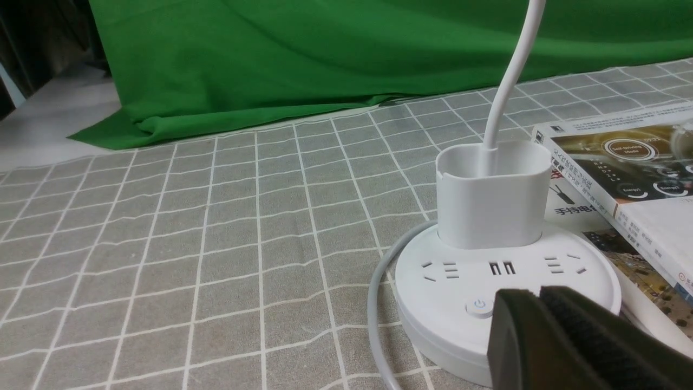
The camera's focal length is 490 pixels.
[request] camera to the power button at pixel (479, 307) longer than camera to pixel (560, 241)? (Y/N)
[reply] N
